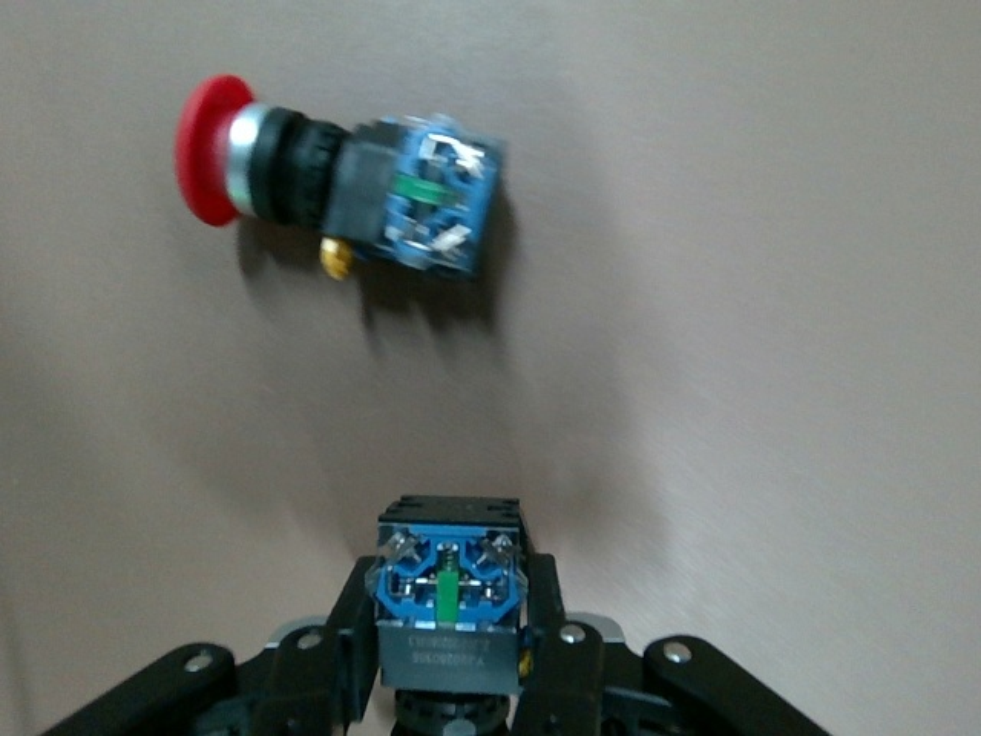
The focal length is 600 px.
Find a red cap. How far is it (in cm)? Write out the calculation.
Pixel: (209, 111)
Opposite edges: (199, 218), (221, 76)
Apparent size = sqrt((221 - 199)^2 + (218 - 76)^2) = 144 px
Actual size ≈ 3.4 cm
Depth = focal length * actual size / apparent size = 600 * 3.4 / 144 = 14.2 cm
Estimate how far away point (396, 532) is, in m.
0.130
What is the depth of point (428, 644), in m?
0.125
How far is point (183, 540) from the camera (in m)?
0.172
